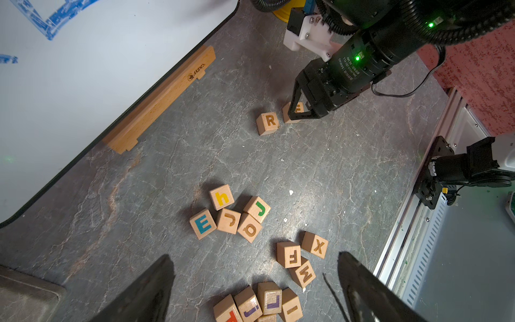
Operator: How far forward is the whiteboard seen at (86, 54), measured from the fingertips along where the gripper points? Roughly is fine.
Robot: 13 cm.
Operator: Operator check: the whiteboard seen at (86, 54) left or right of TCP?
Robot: Left.
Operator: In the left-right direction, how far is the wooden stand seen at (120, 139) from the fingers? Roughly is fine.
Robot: 16 cm to the left.
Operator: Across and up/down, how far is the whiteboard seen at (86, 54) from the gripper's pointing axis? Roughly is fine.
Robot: 16 cm to the left, 9 cm up.
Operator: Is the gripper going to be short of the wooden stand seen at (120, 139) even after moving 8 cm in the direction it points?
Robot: Yes.
